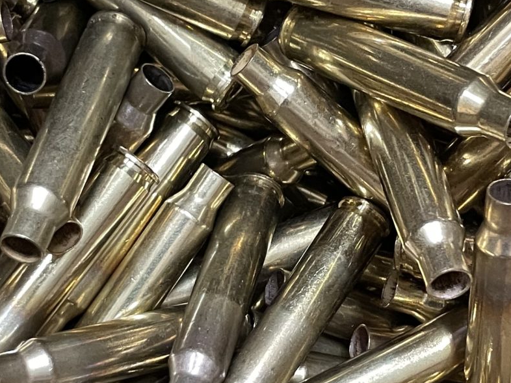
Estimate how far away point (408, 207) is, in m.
0.180
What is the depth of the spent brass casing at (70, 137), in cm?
19.2
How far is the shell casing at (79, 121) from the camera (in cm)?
19.2
